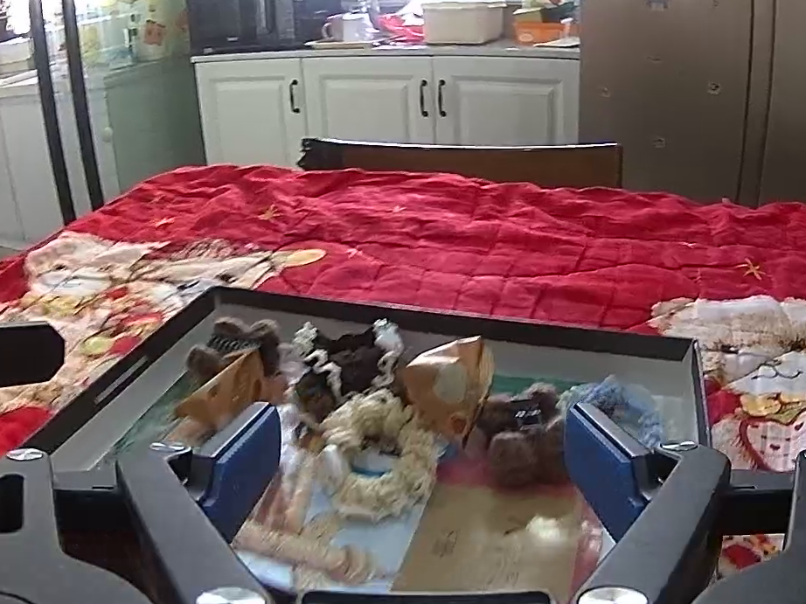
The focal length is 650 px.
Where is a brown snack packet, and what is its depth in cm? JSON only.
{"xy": [445, 382], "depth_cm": 31.1}
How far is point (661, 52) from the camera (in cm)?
133.8
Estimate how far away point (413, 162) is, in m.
0.933
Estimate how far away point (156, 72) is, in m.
2.188
